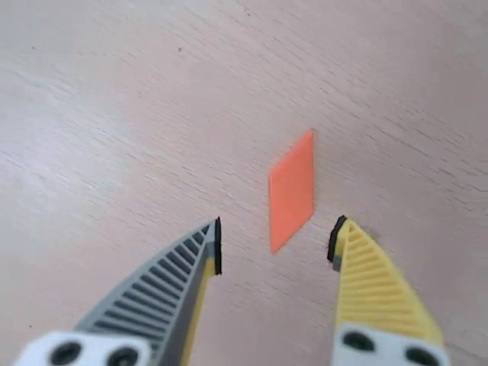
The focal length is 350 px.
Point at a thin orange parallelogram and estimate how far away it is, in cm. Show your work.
Pixel: (291, 191)
Edge pixels: (268, 191), (314, 191)
Apparent size = 314 - 268 = 46 px
Actual size ~ 2.6 cm
Distance from the camera = focal length * actual size / apparent size = 350 * 2.6 / 46 = 19.8 cm
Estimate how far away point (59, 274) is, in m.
0.21
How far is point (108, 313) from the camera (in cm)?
8.4
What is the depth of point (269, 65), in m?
0.18
